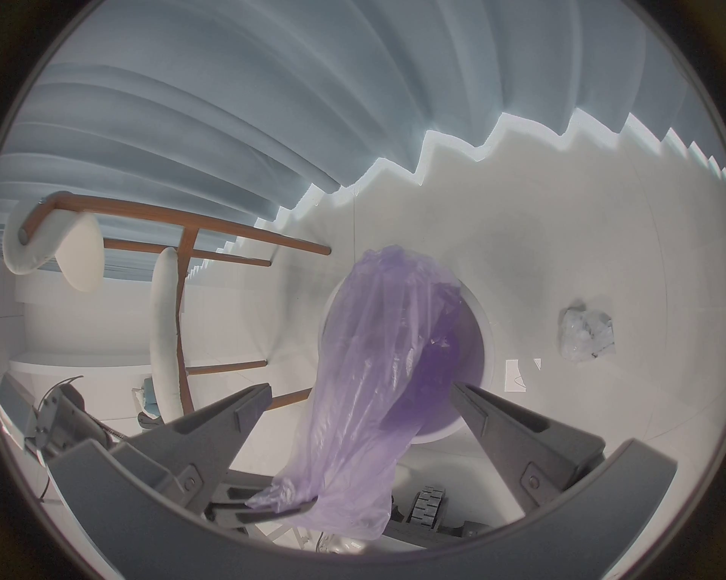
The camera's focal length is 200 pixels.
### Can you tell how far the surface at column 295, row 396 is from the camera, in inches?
17.9 inches.

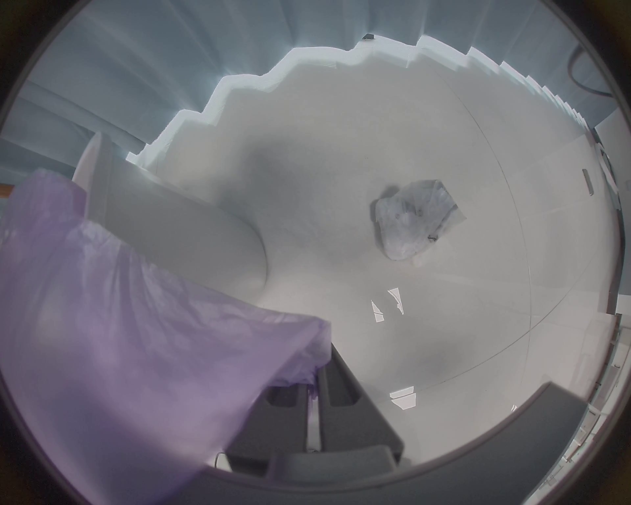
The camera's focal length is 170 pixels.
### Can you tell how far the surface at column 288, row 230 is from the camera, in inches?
10.7 inches.

